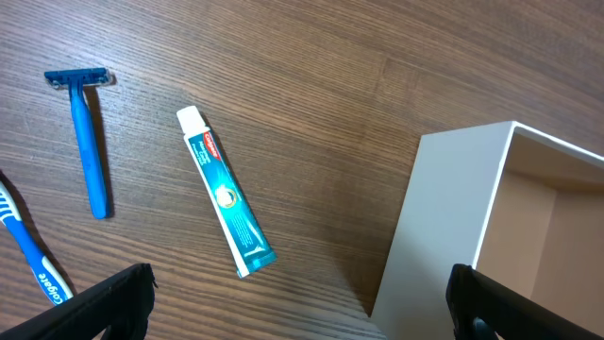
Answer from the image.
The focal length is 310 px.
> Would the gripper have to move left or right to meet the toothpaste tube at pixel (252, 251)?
left
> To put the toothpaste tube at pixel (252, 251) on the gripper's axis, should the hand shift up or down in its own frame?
down
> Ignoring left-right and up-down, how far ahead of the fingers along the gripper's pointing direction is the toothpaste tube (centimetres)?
12.9 cm
